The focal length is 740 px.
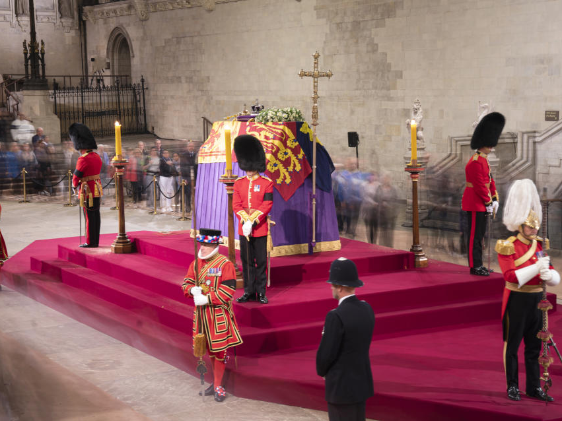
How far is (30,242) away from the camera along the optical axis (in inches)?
462

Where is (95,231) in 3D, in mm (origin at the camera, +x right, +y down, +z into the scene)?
(-2374, 275, 9460)

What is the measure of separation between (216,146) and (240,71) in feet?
37.9

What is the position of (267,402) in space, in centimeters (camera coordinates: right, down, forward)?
(-10, 150, 580)

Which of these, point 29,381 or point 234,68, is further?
point 234,68

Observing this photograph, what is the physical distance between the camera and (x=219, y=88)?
20.4m

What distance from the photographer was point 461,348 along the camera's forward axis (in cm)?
642

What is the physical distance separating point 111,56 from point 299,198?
18919 millimetres

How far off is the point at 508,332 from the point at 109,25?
72.3 ft

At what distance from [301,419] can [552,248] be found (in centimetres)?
742

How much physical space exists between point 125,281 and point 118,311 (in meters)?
0.67

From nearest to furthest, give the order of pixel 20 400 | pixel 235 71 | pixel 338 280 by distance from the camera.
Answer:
pixel 338 280
pixel 20 400
pixel 235 71

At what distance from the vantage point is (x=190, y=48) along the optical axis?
70.1 feet

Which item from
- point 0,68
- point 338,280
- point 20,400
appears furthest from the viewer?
point 0,68

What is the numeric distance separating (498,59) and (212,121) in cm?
948

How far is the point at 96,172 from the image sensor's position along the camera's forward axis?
31.2ft

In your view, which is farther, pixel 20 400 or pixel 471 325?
pixel 471 325

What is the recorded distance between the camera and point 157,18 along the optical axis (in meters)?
22.6

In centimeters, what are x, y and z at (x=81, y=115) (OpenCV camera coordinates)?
(-612, -291, 2266)

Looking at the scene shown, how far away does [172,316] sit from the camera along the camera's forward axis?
6933mm

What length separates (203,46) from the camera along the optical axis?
20887 mm

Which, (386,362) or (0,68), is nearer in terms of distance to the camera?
(386,362)

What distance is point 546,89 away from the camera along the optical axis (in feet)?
39.7
